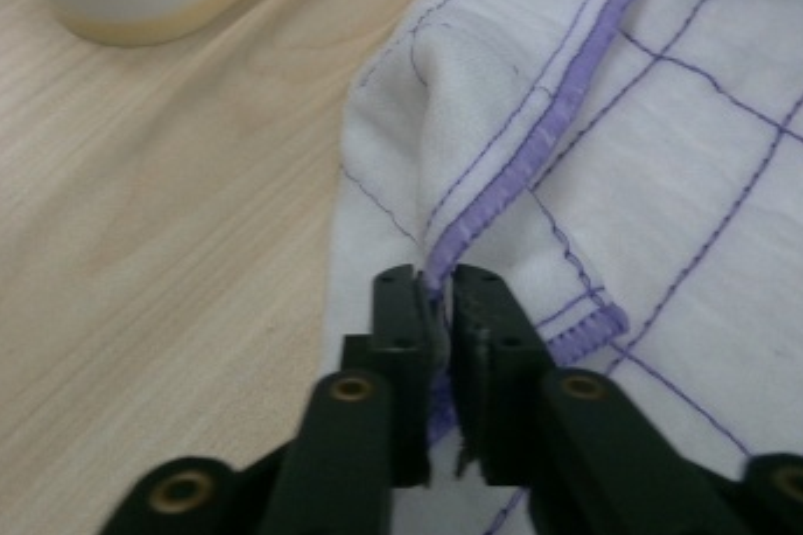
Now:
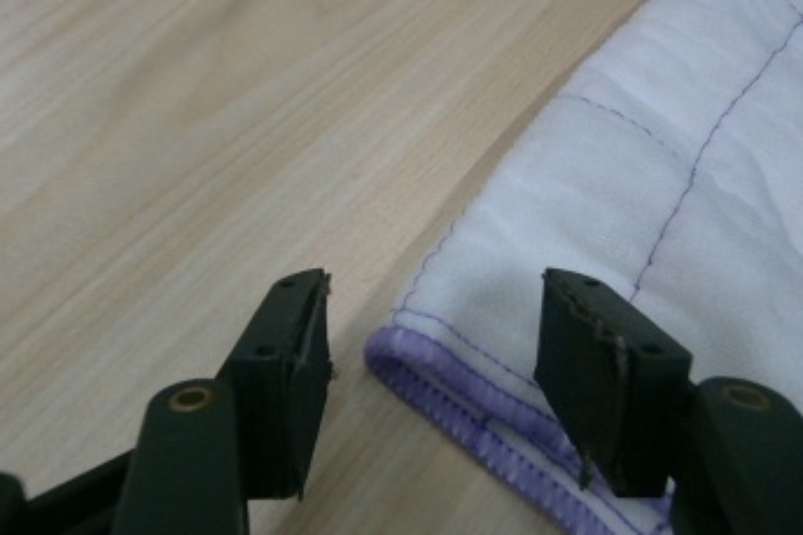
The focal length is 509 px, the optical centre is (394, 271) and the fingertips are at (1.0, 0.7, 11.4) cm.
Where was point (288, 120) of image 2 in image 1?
[202, 264]
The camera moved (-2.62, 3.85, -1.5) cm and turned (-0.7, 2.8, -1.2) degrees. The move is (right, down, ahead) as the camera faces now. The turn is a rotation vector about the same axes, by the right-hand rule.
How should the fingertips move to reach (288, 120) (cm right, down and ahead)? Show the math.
In image 1: (202, 264)
Lens distortion: small
Corrected for the turn = (202, 264) rotated by (0.7, -2.8, 1.2) degrees = (173, 253)
Parallax in y = 253 - 120 = 133 px
Pixels from centre = 253 - 271 = -18 px
Depth = (focal length · move down - pixels from centre · move ahead) / parallax = (509 · 3.85 - (-18) · (-1.5)) / 133 = (1959.65 - 27) / 133 = 1932.65 / 133 = 14.5 cm
Right of the camera = (x - centre x) · depth / focal length = (288 - 394) · 14.5 / 509 = -3.0 cm
Down from the camera = (y - centre y) · depth / focal length = (120 - 271) · 14.5 / 509 = -4.3 cm
Offset = (right, down, depth) - fingertips = (-3.0, -4.3, 14.5) - (1.0, 0.7, 11.4) = (-4.0, -5.0, 3.1) cm
Between the fingers? no
